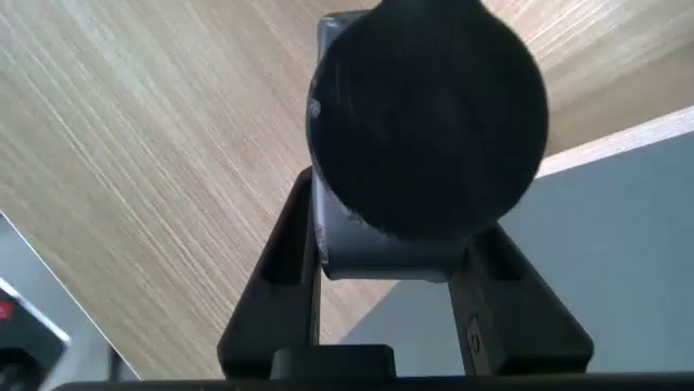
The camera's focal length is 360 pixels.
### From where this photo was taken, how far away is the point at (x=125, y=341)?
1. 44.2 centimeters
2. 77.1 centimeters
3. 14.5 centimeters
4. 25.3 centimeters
4. 25.3 centimeters

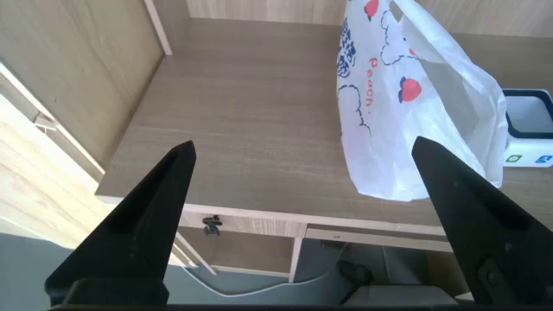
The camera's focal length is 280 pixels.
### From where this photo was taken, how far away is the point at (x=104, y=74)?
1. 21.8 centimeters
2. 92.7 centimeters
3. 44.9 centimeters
3. 44.9 centimeters

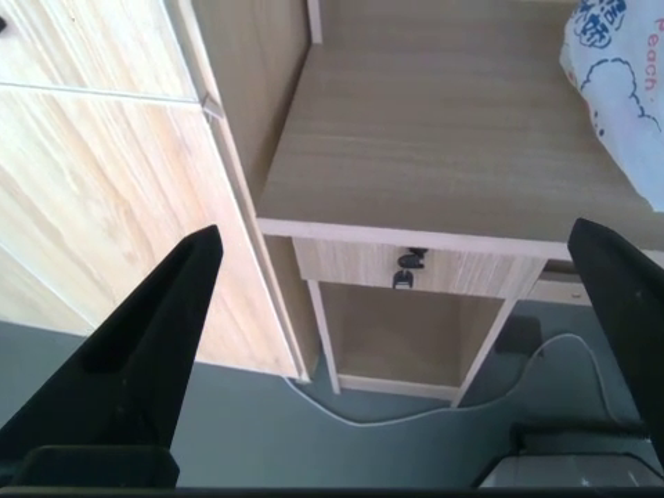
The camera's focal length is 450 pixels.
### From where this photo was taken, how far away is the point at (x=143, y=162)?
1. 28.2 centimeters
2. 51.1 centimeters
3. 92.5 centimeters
2. 51.1 centimeters

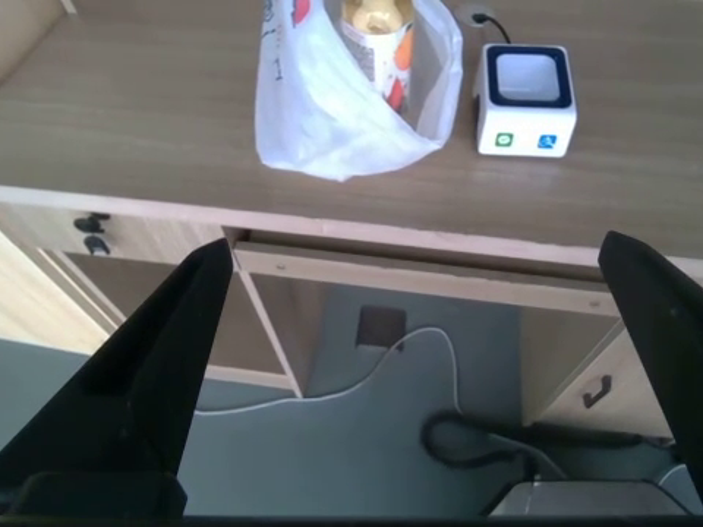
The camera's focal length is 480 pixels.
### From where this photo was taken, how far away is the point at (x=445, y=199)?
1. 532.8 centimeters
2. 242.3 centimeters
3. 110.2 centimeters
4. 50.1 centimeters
4. 50.1 centimeters

